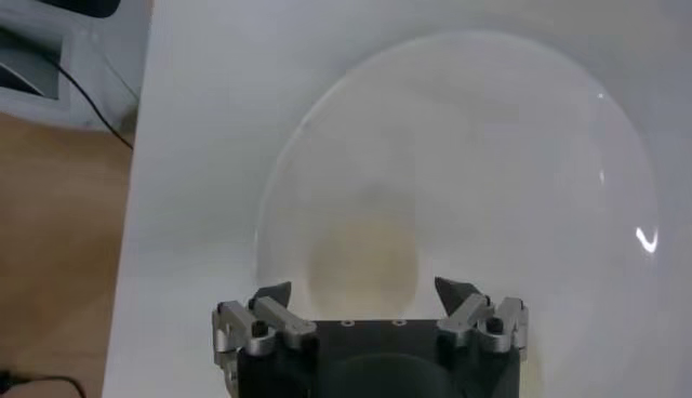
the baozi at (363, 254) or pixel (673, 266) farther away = pixel (673, 266)
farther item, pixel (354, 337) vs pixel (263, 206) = pixel (263, 206)
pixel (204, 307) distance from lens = 25 cm
